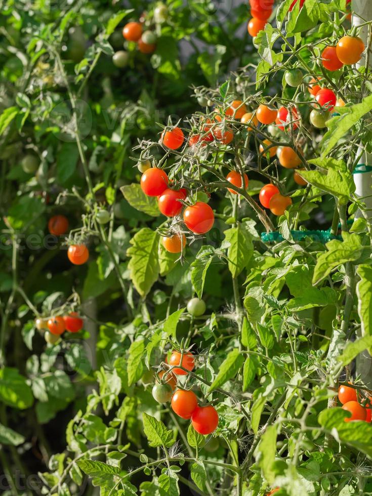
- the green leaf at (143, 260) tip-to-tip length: 72 mm
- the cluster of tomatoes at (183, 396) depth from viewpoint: 740 mm
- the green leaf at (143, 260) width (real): 30 mm
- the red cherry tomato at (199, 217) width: 25 mm
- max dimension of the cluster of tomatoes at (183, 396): 73 mm
